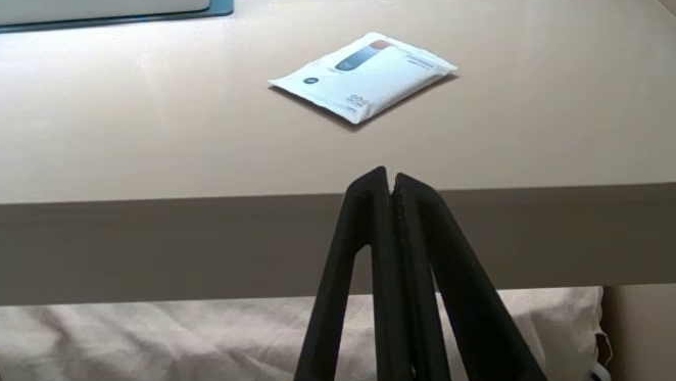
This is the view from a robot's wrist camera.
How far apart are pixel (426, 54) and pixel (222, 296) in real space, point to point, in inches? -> 10.3 in
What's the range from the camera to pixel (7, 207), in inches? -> 16.9 in
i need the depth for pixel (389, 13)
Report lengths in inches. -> 26.2 in
